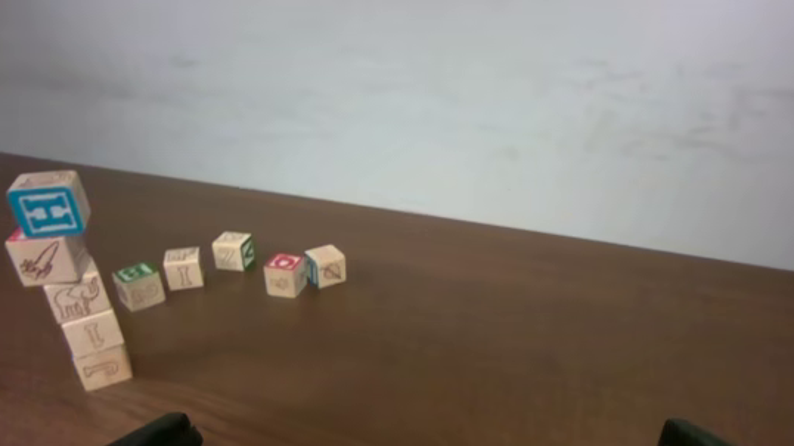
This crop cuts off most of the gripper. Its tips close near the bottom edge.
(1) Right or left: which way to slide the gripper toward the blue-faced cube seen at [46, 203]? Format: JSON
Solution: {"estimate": "left"}
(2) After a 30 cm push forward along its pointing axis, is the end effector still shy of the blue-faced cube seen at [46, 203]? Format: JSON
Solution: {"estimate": false}
